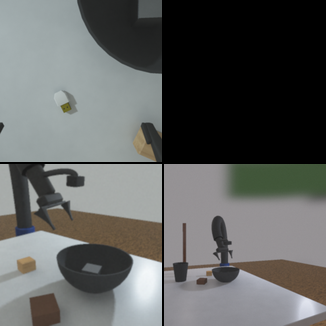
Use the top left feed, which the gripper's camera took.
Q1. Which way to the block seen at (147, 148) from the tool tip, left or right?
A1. Right

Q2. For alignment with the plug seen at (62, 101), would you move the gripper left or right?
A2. Left

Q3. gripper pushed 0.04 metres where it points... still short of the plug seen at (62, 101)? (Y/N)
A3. Y

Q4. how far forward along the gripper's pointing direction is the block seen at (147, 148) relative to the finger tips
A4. 0.032 metres

